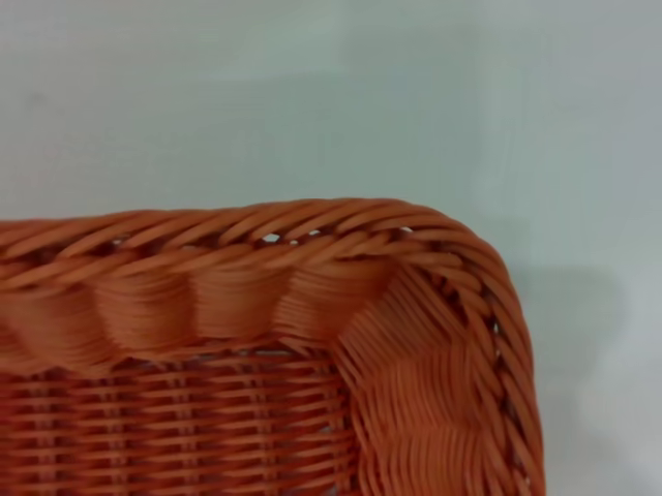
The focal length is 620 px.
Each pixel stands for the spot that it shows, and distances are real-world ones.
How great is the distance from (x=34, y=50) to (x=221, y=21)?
73 millimetres

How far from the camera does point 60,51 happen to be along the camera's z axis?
246 millimetres

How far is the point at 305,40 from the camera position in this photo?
0.867ft

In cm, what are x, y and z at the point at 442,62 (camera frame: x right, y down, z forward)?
(4.6, -8.3, 28.0)

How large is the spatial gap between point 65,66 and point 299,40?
9.3cm

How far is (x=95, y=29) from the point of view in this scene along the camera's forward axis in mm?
248

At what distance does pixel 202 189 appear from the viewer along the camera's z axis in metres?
0.250

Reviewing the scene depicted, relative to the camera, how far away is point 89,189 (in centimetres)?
24.3

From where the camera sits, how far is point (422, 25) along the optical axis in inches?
10.97

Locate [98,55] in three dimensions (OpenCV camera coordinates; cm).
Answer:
(-9.4, -7.6, 24.8)

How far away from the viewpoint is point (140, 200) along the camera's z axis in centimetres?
24.6

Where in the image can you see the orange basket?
(311,280)

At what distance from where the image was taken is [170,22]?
0.254 m

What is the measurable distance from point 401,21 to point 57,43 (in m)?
0.142
